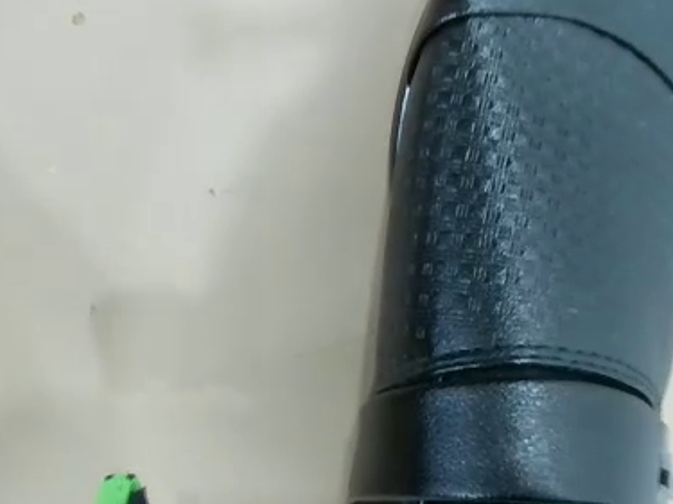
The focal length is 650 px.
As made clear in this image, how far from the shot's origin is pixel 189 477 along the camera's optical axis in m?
0.209

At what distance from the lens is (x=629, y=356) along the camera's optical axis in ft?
0.395

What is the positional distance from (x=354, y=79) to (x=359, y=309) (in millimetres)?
67

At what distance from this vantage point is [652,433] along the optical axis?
0.385 ft

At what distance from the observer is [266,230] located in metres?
0.184

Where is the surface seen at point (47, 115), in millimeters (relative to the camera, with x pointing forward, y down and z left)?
(170, -40, 81)

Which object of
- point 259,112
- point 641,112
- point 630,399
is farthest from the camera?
point 259,112

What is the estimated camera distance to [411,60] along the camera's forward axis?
0.499ft

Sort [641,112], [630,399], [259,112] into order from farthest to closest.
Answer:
1. [259,112]
2. [641,112]
3. [630,399]

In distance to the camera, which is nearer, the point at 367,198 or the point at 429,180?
the point at 429,180

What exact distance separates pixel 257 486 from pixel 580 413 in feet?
0.442

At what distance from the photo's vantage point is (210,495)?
212 millimetres

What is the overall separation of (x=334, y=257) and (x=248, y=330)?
1.35 inches

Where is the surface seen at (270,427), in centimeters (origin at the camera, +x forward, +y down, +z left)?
(20.4, 5.6, 2.1)

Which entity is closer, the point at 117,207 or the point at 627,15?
the point at 627,15

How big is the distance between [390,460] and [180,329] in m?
0.093

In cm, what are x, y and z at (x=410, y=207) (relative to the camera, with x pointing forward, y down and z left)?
(13.8, -1.0, -1.6)

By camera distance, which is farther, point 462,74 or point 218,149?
point 218,149

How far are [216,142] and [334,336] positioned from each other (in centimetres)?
6.7

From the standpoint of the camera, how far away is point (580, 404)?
11.1 cm

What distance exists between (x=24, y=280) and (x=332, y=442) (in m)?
0.112

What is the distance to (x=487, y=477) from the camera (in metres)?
0.107

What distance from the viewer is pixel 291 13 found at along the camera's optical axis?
0.165m
